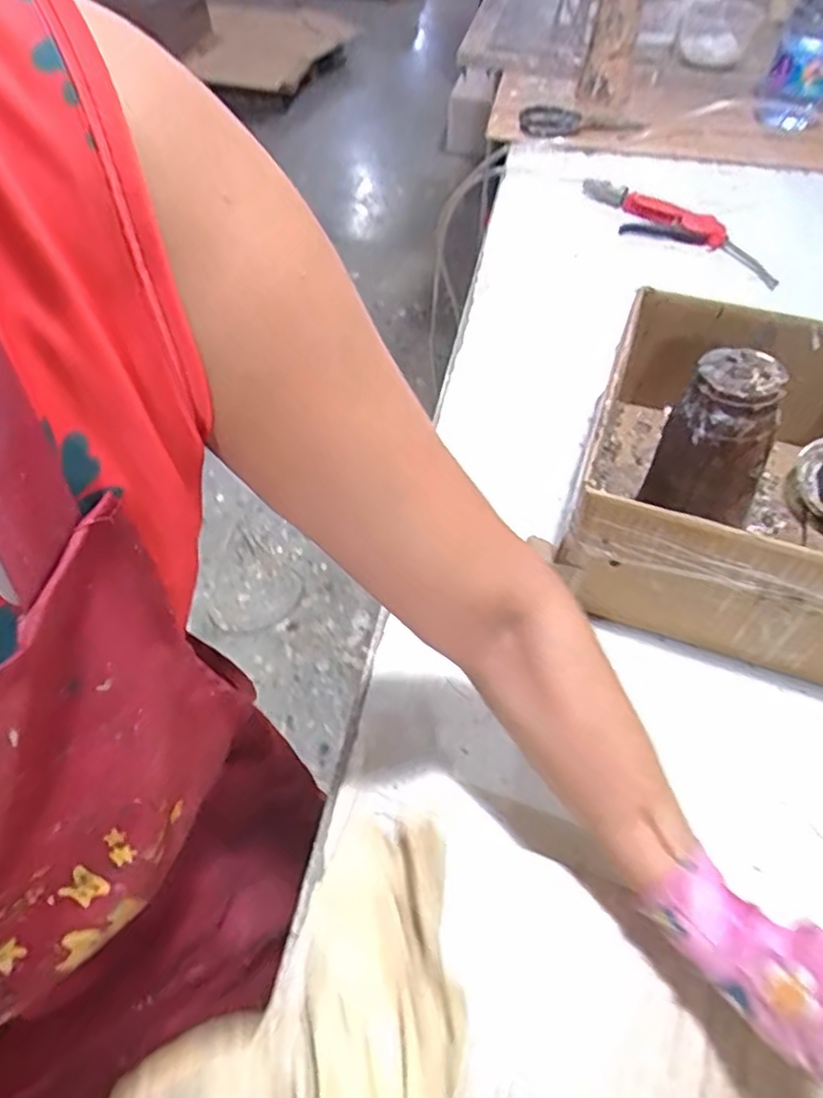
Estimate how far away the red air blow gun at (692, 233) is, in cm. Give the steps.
Edges: (583, 180), (777, 285)
True size ≈ 27.3 cm
Size in pixels = sqrt((777 - 583)^2 + (285 - 180)^2) = 221 px
Focal length ≈ 680 px
Depth = focal length * true size / size in pixels = 680 * 27.3 / 221 = 84.0 cm
